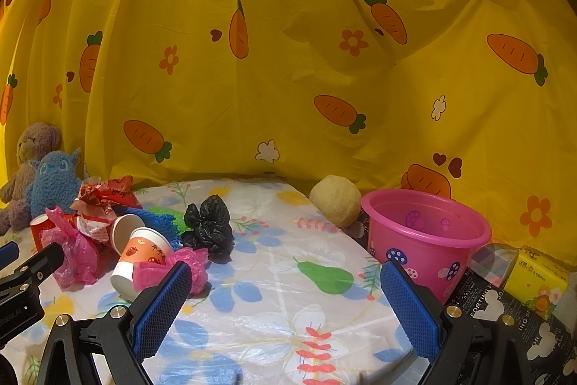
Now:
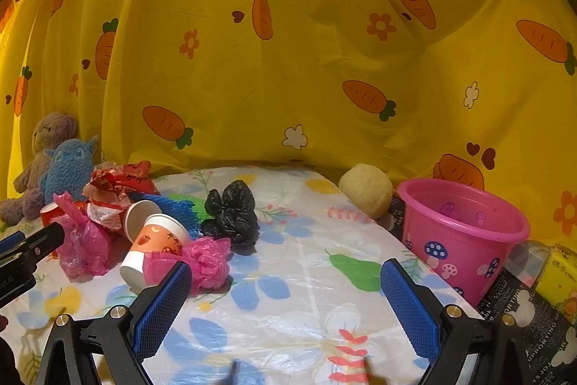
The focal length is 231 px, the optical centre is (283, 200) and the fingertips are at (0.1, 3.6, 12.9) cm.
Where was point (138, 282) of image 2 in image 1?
[127, 290]
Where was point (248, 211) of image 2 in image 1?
[223, 224]
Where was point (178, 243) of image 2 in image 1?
[161, 254]
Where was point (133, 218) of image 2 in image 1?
[119, 231]
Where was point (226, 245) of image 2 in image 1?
[204, 255]
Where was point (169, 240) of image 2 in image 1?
[153, 251]
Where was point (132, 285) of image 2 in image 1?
[121, 292]
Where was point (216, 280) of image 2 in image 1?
[196, 286]
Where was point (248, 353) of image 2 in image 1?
[227, 349]
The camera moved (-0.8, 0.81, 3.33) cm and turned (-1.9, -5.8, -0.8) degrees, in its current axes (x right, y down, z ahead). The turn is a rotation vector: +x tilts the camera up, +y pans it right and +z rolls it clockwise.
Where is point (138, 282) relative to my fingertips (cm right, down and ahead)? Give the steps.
In image 1: (127, 290)
Lens distortion: too large to triangulate
Depth: about 19.8 cm
Right of the camera: about -15.5 cm
Down from the camera: about 8.7 cm
From the fingertips = (right, down, depth) - fingertips = (-15.5, 8.7, 19.8) - (0.1, 3.6, 12.9) = (-15.6, 5.1, 6.9) cm
If I closed now, would that point be between the fingertips? no
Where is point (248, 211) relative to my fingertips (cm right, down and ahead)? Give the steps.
In image 1: (223, 224)
Lens distortion: small
With the camera's turn undone = (223, 224) rotated by (1.9, 5.8, 0.8) degrees = (247, 215)
Disparity in y = 215 - 211 = 4 px, too small to triangulate
Depth: about 32.9 cm
Right of the camera = (x - centre x) * depth / focal length = (248 - 283) * 32.9 / 231 = -5.0 cm
Down from the camera = (y - centre y) * depth / focal length = (211 - 200) * 32.9 / 231 = 1.6 cm
From the fingertips = (right, down, depth) - fingertips = (-5.0, 1.6, 32.9) - (0.1, 3.6, 12.9) = (-5.1, -2.0, 20.0) cm
If I closed now, would that point be between the fingertips? no
